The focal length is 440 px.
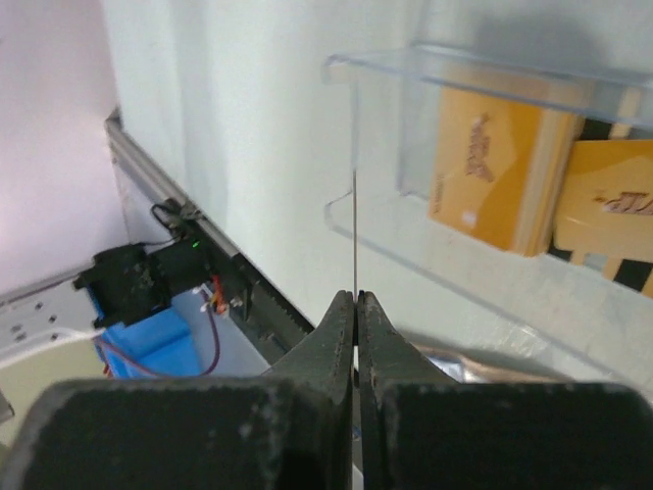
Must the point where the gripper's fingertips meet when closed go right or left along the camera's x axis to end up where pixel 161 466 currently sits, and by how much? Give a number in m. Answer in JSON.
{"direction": "left", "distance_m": 0.022}

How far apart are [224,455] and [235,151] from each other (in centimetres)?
43.2

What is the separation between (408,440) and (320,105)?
31.1 centimetres

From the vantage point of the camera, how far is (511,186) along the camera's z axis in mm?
208

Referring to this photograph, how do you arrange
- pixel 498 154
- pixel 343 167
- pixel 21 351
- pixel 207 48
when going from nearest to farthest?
1. pixel 498 154
2. pixel 343 167
3. pixel 207 48
4. pixel 21 351

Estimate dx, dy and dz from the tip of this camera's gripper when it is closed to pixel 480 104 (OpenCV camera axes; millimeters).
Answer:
(64, -86, 58)

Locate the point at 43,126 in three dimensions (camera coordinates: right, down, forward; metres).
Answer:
(-0.420, -0.177, 0.680)

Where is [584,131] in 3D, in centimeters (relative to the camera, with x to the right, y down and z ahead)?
(11.5, -5.1, 18.7)

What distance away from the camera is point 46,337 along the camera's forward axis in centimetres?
46.0

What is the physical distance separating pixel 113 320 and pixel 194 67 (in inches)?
10.96

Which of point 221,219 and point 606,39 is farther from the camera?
point 221,219

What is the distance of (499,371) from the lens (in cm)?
27.9

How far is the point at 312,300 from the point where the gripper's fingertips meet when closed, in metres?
0.289

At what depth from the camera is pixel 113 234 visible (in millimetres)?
885

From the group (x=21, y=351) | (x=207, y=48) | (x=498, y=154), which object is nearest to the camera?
(x=498, y=154)

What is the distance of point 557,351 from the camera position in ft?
0.793

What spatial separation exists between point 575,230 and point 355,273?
190 mm

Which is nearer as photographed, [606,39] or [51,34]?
[606,39]

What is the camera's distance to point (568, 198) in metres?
0.197

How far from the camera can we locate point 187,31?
42.9 cm

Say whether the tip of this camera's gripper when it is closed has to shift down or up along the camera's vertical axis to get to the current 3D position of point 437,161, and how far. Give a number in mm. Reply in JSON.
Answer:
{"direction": "up", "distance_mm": 63}

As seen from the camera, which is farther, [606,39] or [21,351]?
[21,351]

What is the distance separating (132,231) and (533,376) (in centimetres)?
77.5

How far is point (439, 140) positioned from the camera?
232 millimetres

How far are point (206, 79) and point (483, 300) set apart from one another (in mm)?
333

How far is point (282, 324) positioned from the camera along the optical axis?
50.1 centimetres

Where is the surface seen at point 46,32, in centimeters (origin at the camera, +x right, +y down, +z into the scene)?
(-37.1, -28.3, 60.9)
